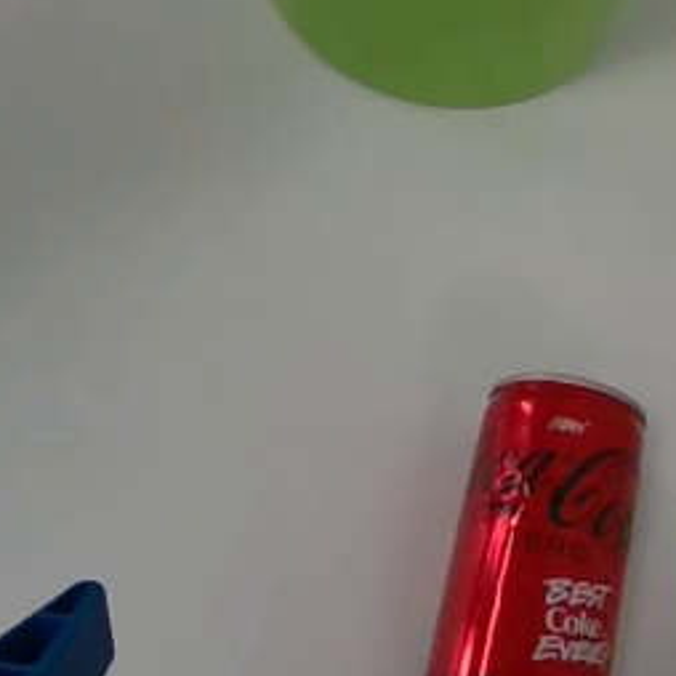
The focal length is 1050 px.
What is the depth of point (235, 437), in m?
0.34
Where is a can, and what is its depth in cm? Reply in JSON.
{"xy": [541, 562], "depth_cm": 28.9}
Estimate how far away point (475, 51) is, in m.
0.38
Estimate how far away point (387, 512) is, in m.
0.34
